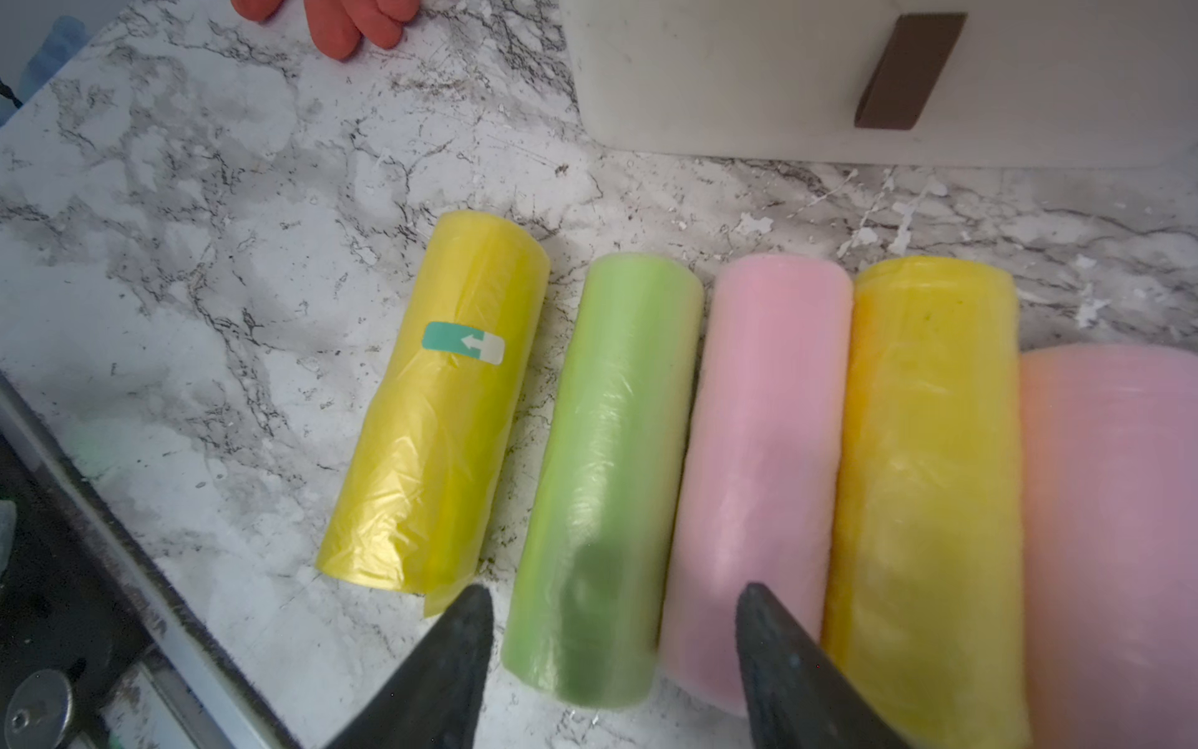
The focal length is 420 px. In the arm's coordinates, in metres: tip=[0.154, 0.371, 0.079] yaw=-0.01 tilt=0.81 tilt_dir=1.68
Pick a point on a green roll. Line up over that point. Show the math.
Green roll: at (580, 638)
Spot straight below the gripper: (615, 593)
Error right in the picture ≈ -0.010 m
Error up in the picture ≈ -0.011 m
Picture right, in the arm's axes = (cos(yaw), sin(yaw)) = (cos(-0.01), sin(-0.01)) = (1.000, -0.010)
Picture up, in the arm's axes = (-sin(yaw), cos(yaw)) = (0.010, 1.000)
Move = error right × picture right + error up × picture up = -0.010 × (1.000, -0.010) + (-0.011) × (0.010, 1.000) = (-0.010, -0.011) m
New position = tip + move = (0.154, 0.371) + (-0.010, -0.011) = (0.144, 0.360) m
Distance to move = √((-0.010)² + (-0.011)²) = 0.015 m
Lined up before the move (within 0.02 m)? 0.015 < 0.02, so yes
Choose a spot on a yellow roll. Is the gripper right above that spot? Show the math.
Yellow roll: at (405, 532)
Spot straight below the gripper: (615, 593)
Error right in the picture ≈ -0.066 m
Error up in the picture ≈ 0.015 m
Picture right, in the arm's axes = (cos(yaw), sin(yaw)) = (cos(-0.01), sin(-0.01)) = (1.000, -0.010)
Picture up, in the arm's axes = (-sin(yaw), cos(yaw)) = (0.010, 1.000)
Move = error right × picture right + error up × picture up = -0.066 × (1.000, -0.010) + 0.015 × (0.010, 1.000) = (-0.066, 0.016) m
New position = tip + move = (0.154, 0.371) + (-0.066, 0.016) = (0.088, 0.387) m
Distance to move = √((-0.066)² + 0.016²) = 0.068 m
Lined up (within 0.02 m)? 0.068 ≥ 0.02, so no
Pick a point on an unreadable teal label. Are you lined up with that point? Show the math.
Unreadable teal label: at (447, 336)
Spot straight below the gripper: (615, 593)
Error right in the picture ≈ -0.059 m
Error up in the picture ≈ 0.075 m
Picture right, in the arm's axes = (cos(yaw), sin(yaw)) = (cos(-0.01), sin(-0.01)) = (1.000, -0.010)
Picture up, in the arm's axes = (-sin(yaw), cos(yaw)) = (0.010, 1.000)
Move = error right × picture right + error up × picture up = -0.059 × (1.000, -0.010) + 0.075 × (0.010, 1.000) = (-0.058, 0.076) m
New position = tip + move = (0.154, 0.371) + (-0.058, 0.076) = (0.096, 0.447) m
Distance to move = √((-0.058)² + 0.076²) = 0.096 m
Lined up (within 0.02 m)? 0.096 ≥ 0.02, so no
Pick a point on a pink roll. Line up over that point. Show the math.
Pink roll: at (763, 456)
Spot straight below the gripper: (615, 593)
Error right in the picture ≈ 0.045 m
Error up in the picture ≈ 0.036 m
Picture right, in the arm's axes = (cos(yaw), sin(yaw)) = (cos(-0.01), sin(-0.01)) = (1.000, -0.010)
Picture up, in the arm's axes = (-sin(yaw), cos(yaw)) = (0.010, 1.000)
Move = error right × picture right + error up × picture up = 0.045 × (1.000, -0.010) + 0.036 × (0.010, 1.000) = (0.045, 0.036) m
New position = tip + move = (0.154, 0.371) + (0.045, 0.036) = (0.199, 0.407) m
Distance to move = √(0.045² + 0.036²) = 0.058 m
Lined up before the move (within 0.02 m)? 0.058 ≥ 0.02, so no
